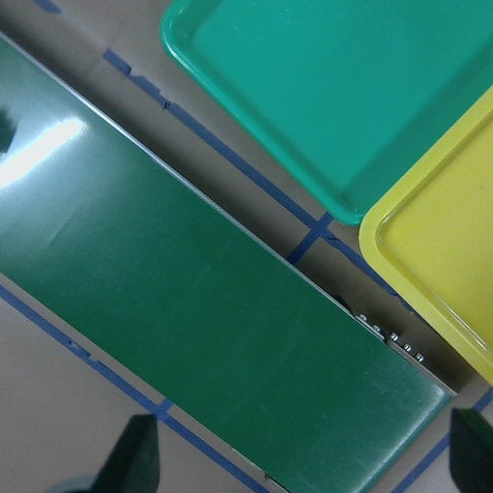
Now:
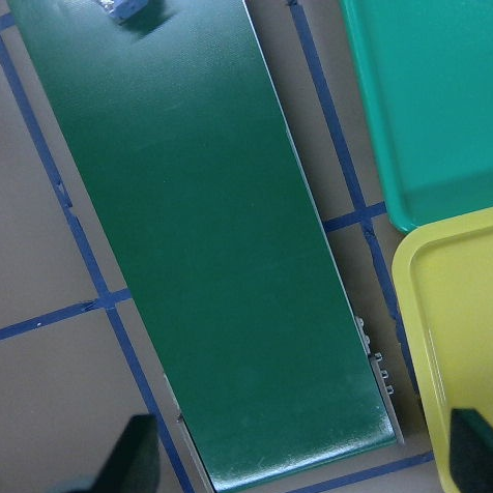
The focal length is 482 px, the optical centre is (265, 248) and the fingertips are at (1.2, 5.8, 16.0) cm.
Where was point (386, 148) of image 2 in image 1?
[302, 170]
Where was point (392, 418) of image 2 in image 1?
[436, 381]
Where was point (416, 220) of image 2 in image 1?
[359, 210]
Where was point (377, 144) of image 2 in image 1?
[293, 171]
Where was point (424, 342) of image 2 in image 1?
[429, 303]
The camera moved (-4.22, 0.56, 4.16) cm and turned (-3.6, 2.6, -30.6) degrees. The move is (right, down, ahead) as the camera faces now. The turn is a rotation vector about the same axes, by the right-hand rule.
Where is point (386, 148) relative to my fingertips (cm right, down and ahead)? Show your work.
In image 1: (302, 170)
Lens distortion: small
Corrected for the turn = (302, 170) rotated by (3.6, -2.6, 30.6) degrees = (324, 165)
Disparity in x = 324 - 386 = -62 px
Pixels from centre = 324 - 265 = 59 px
Depth = (focal length * move right - pixels from centre * move ahead) / disparity = (482 * (-4.22) - 59 * 4.16) / (-62) = (-2034.04 - 245.44) / (-62) = -2279.48 / (-62) = 36.8 cm
Right of the camera = (x - centre x) * depth / focal length = (386 - 265) * 36.8 / 482 = 9.2 cm
Down from the camera = (y - centre y) * depth / focal length = (148 - 248) * 36.8 / 482 = -7.6 cm
From the fingertips = (right, down, depth) - fingertips = (9.2, -7.6, 36.8) - (1.2, 5.8, 16.0) = (8.0, -13.4, 20.8) cm
Is that point where the fingertips would close? no
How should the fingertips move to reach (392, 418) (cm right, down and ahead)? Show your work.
In image 1: (436, 381)
Lens distortion: small
Corrected for the turn = (436, 381) rotated by (3.6, -2.6, 30.6) degrees = (329, 409)
Disparity in x = 329 - 392 = -63 px
Pixels from centre = 329 - 265 = 64 px
Depth = (focal length * move right - pixels from centre * move ahead) / disparity = (482 * (-4.22) - 64 * 4.16) / (-63) = (-2034.04 - 266.24) / (-63) = -2300.28 / (-63) = 36.5 cm
Right of the camera = (x - centre x) * depth / focal length = (392 - 265) * 36.5 / 482 = 9.6 cm
Down from the camera = (y - centre y) * depth / focal length = (418 - 248) * 36.5 / 482 = 12.9 cm
From the fingertips = (right, down, depth) - fingertips = (9.6, 12.9, 36.5) - (1.2, 5.8, 16.0) = (8.4, 7.1, 20.5) cm
Is that point where the fingertips would close? no
